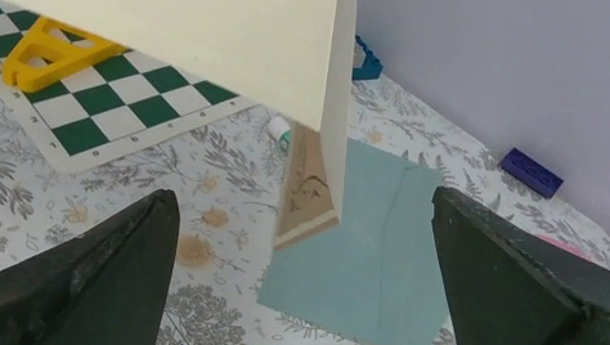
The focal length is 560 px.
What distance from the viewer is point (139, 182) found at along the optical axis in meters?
0.466

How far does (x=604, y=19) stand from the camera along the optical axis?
0.500 m

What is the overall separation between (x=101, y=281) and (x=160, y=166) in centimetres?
39.6

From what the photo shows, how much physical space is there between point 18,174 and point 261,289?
21.3 centimetres

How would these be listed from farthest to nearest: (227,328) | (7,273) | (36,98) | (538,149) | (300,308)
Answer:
(538,149), (36,98), (300,308), (227,328), (7,273)

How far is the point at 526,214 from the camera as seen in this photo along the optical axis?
564mm

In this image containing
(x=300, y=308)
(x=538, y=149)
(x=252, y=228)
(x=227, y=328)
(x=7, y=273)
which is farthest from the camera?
(x=538, y=149)

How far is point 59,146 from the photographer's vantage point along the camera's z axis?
46.9 cm

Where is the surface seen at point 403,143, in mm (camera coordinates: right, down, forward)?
(105, -31, 594)

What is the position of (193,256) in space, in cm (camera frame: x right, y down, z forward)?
(-8.5, 6.4, 43.0)

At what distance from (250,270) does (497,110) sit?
34.1 centimetres

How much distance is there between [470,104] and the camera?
24.78 inches

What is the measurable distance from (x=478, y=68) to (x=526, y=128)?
0.271ft

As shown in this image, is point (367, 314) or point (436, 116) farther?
point (436, 116)

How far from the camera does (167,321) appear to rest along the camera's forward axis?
38.9 cm

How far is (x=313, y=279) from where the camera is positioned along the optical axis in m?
0.441

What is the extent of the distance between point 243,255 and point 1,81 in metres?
0.282

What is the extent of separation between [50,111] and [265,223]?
0.219m

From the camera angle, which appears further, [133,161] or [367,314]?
[133,161]

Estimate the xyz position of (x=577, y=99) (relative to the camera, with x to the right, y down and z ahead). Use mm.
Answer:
(271, -73, 548)

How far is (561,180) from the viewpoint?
594mm

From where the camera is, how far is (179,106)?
54.3cm

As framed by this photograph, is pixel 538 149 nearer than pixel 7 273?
No
